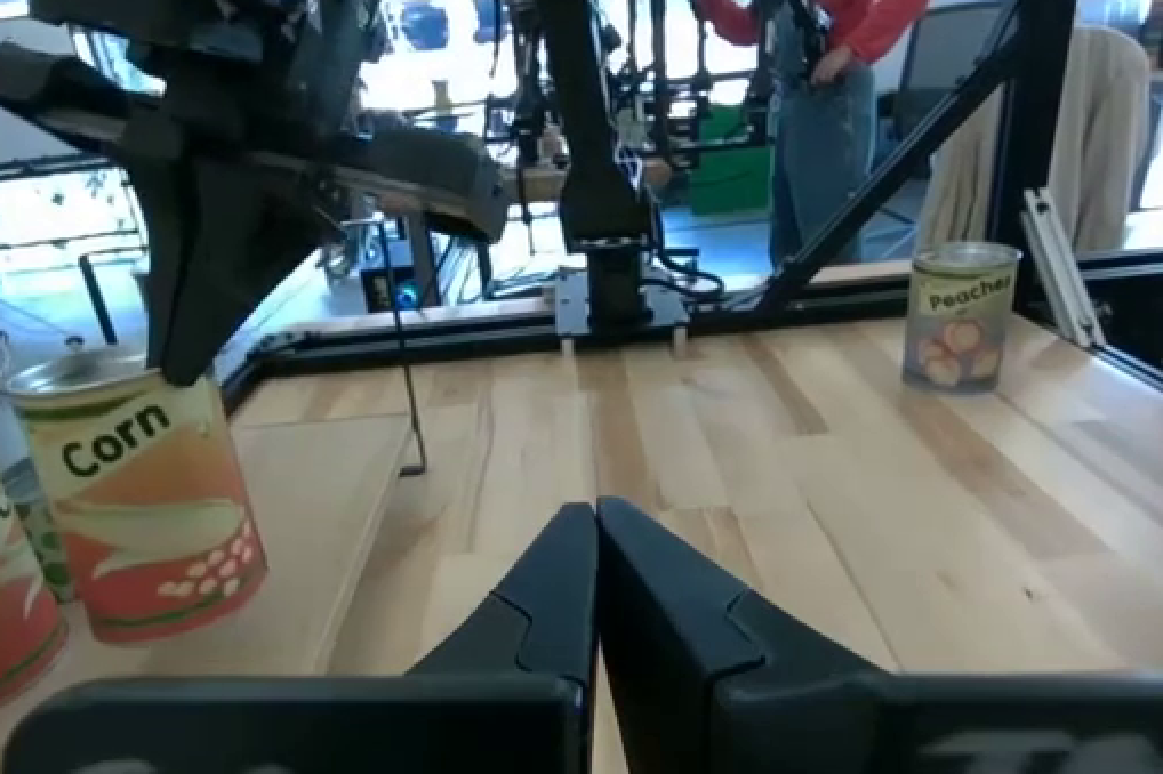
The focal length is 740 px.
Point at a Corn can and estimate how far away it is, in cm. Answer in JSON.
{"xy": [131, 444], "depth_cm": 26.0}
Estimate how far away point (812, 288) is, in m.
0.73
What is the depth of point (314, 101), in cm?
23.7
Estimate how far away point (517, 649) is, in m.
0.06
